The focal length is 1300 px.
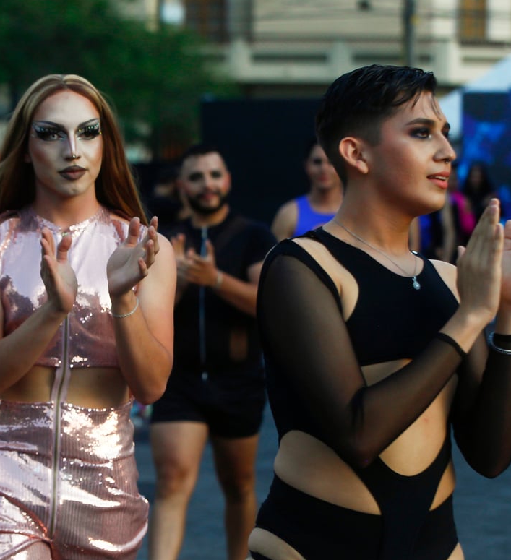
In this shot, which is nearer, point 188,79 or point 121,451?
point 121,451

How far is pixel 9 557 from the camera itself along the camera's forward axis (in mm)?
3167

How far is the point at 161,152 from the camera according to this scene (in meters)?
48.3

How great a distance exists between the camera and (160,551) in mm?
5313

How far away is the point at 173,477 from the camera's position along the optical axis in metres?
5.38

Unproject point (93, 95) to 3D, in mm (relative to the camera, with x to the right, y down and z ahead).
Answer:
(-446, -509, 3592)

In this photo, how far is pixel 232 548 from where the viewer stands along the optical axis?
18.6 ft

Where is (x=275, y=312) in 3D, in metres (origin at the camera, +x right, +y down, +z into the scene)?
(0.04, 0.07, 2.65)

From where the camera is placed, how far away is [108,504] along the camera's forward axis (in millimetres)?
3340

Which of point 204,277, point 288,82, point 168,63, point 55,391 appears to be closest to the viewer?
point 55,391

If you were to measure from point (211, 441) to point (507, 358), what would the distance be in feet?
10.4

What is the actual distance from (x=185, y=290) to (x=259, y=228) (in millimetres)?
442

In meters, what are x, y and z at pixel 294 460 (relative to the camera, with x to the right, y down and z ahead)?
(0.08, 0.37, 2.69)

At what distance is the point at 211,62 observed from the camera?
1977 inches

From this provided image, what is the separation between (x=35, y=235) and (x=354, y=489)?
4.22 ft

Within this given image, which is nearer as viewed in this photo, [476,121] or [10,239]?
[10,239]

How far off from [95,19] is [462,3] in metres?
20.6

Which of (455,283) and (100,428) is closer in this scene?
(455,283)

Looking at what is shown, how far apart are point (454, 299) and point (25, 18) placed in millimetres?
32670

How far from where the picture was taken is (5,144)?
11.9 ft

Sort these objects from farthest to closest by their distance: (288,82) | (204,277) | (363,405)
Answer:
(288,82)
(204,277)
(363,405)

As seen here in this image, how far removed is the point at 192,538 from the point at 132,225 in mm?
3840

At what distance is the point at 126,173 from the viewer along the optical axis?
369 cm
